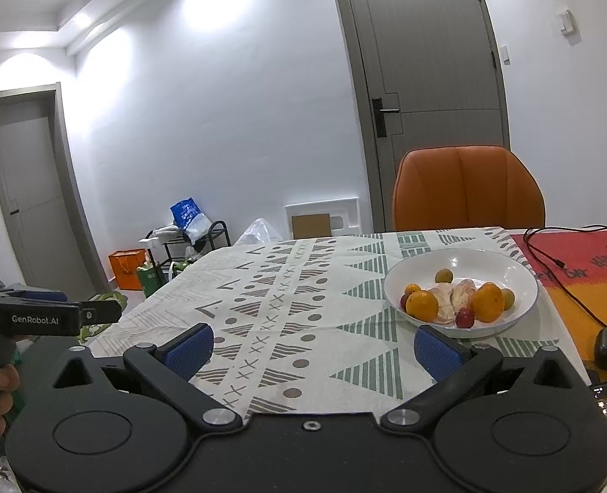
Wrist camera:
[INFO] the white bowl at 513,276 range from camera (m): 0.357
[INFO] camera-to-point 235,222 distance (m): 2.144
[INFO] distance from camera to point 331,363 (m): 0.327
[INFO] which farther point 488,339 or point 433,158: point 433,158
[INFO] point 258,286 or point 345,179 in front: point 258,286
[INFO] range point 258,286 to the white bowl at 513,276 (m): 0.403
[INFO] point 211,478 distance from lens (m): 0.039
